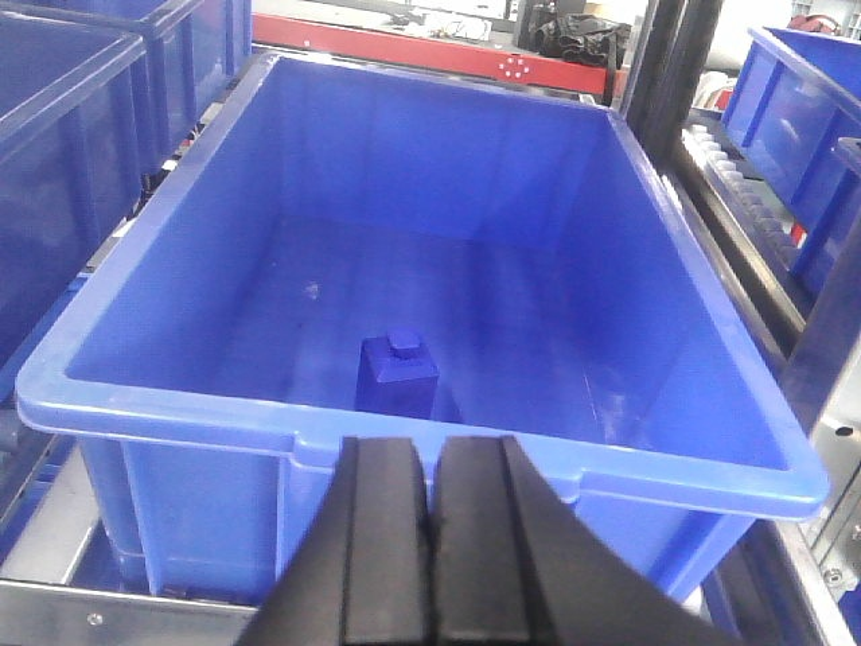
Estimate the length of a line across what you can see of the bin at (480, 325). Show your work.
Physical span ≈ 36.4 cm
Edges: (49, 330), (741, 323)
Apparent span = √((741 - 49)² + (330 - 323)²) = 692 px
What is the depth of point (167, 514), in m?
0.328
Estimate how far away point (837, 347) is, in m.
0.470
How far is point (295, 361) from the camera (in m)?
0.542
